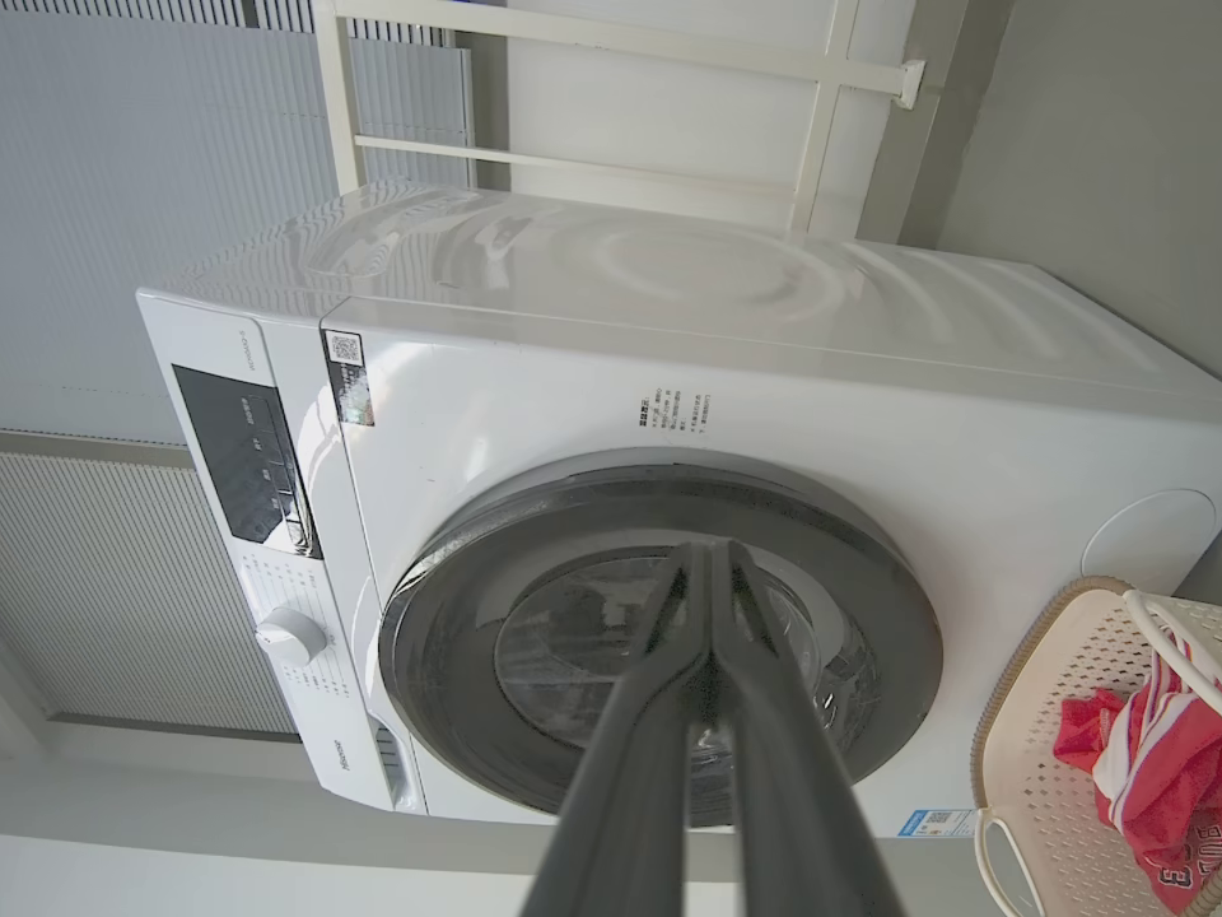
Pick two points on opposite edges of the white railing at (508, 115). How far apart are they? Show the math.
Actual size ≈ 85.5 cm
Edge pixels: (329, 115), (834, 115)
Size in the image = 834 - 329 = 505 px
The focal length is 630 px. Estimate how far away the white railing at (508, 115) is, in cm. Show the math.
Depth = focal length * actual size / size in the image = 630 * 85.5 / 505 = 106.7 cm
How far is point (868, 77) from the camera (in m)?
1.120
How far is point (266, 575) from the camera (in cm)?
53.9
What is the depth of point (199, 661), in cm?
188.3
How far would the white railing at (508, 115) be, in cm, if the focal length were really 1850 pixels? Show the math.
Depth = focal length * actual size / size in the image = 1850 * 85.5 / 505 = 313.2 cm
